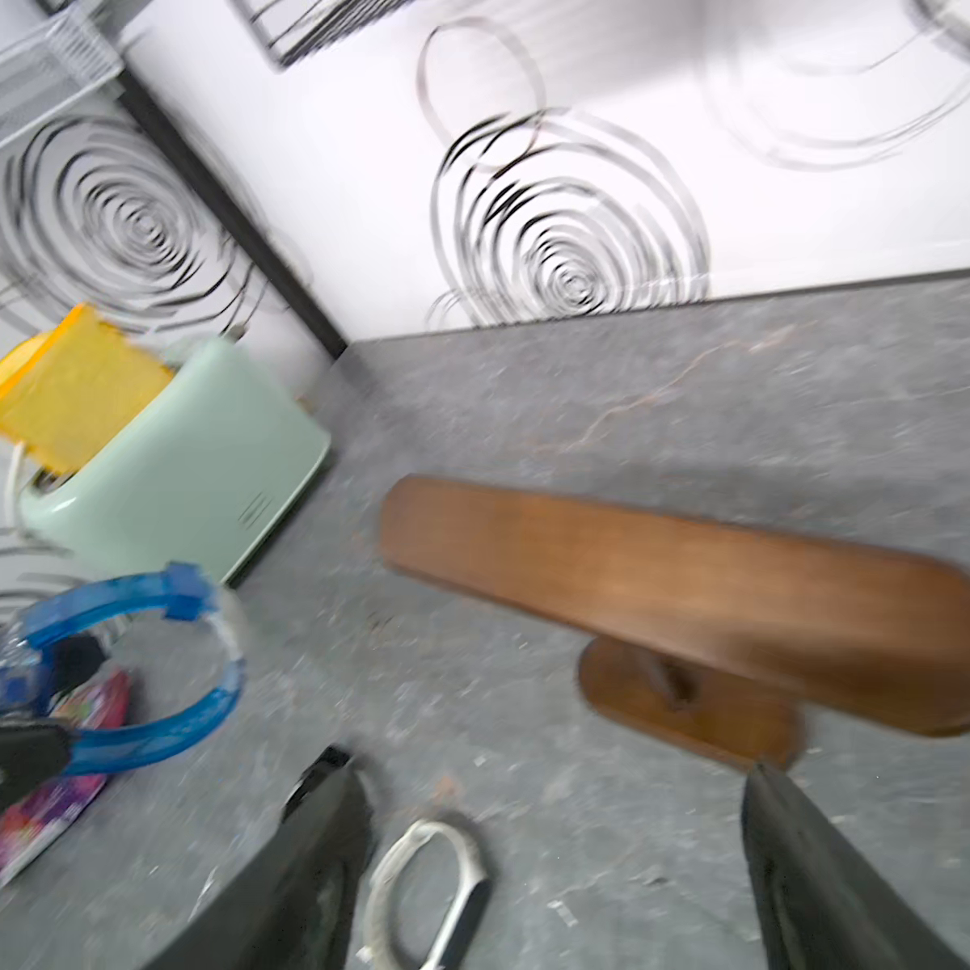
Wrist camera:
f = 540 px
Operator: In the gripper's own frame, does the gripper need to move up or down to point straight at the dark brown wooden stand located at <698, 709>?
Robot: Down
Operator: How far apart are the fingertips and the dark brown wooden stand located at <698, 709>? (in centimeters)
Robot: Roughly 21.4 cm
